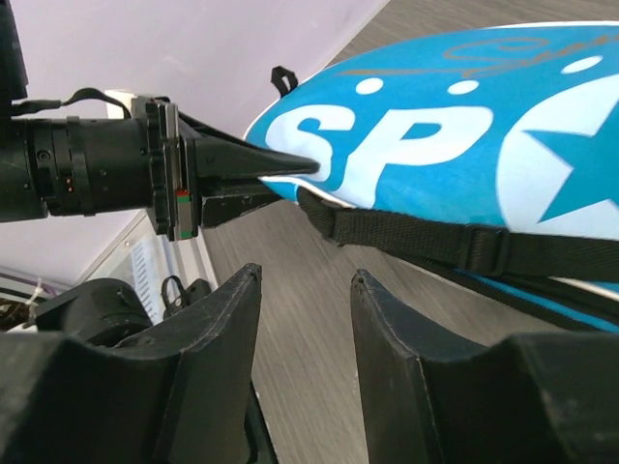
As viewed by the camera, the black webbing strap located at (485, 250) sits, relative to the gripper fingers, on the right.
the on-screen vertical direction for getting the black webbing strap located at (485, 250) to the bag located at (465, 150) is up
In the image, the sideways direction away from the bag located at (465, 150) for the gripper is left.
